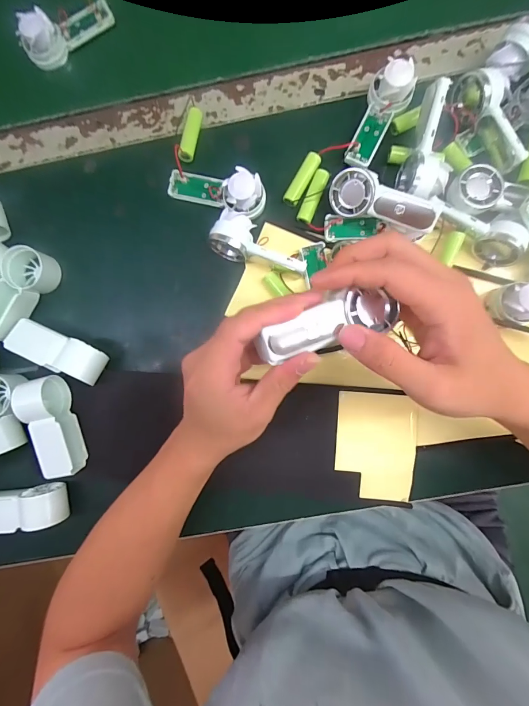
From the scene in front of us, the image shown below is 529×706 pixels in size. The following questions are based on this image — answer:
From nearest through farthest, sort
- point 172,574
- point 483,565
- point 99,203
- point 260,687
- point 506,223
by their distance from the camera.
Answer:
point 260,687
point 506,223
point 99,203
point 483,565
point 172,574

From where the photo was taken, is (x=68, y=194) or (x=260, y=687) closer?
(x=260, y=687)

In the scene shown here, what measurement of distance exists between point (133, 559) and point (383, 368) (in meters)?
0.251

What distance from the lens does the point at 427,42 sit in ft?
1.121

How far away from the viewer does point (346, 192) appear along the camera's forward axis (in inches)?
12.26

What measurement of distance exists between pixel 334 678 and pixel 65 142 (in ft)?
1.736

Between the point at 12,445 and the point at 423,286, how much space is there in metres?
0.370

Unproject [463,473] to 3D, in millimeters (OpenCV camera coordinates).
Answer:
(224, 136, 389)

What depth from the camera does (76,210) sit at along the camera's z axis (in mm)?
342

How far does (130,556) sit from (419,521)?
1.091ft

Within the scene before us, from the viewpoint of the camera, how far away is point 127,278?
34.5 cm

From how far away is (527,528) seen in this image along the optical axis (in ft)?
3.451

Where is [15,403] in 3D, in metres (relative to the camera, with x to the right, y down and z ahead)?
(-0.224, 0.045, 0.304)

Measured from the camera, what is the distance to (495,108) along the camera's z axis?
0.301 meters

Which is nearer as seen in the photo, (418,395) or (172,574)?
(418,395)

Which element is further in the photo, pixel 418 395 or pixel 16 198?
pixel 16 198

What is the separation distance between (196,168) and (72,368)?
0.742 ft

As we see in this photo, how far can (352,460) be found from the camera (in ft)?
1.081

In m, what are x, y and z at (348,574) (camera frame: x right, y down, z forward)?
(0.092, 0.242, 0.375)

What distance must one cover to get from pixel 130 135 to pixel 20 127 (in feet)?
0.391

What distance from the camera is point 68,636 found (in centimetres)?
27.1

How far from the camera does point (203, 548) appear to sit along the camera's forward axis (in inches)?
27.41

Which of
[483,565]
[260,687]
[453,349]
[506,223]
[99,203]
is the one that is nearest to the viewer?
[453,349]
